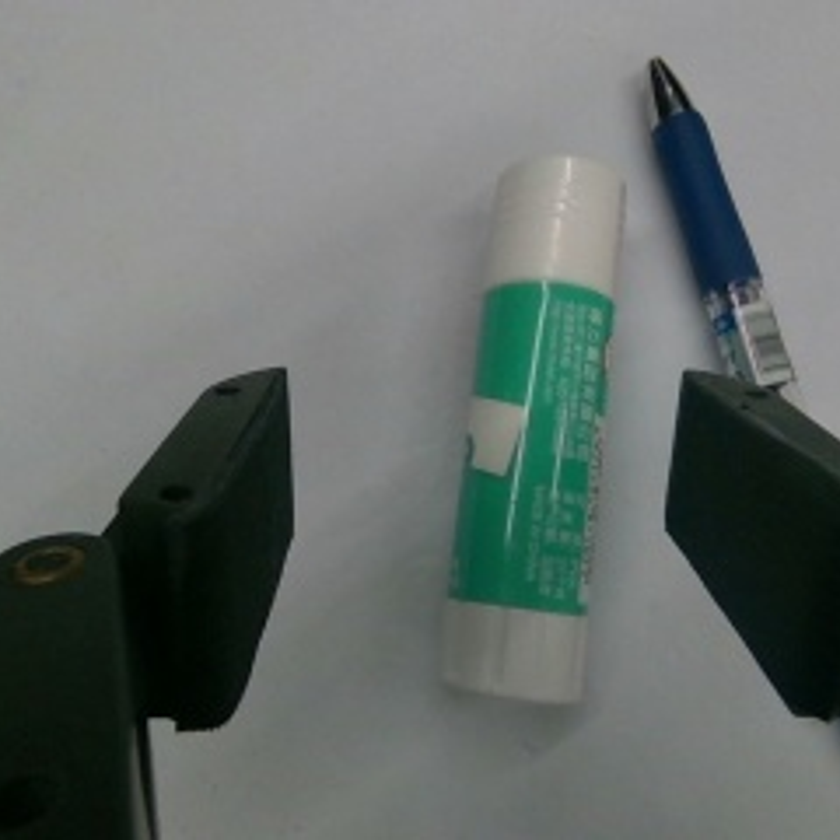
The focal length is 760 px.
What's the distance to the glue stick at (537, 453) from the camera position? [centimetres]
13 cm.

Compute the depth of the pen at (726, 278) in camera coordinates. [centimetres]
15 cm.

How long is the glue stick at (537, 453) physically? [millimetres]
97 mm.

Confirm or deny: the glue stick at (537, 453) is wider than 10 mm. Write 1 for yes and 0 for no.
1

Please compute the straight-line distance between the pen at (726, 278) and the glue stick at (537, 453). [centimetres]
6 cm.

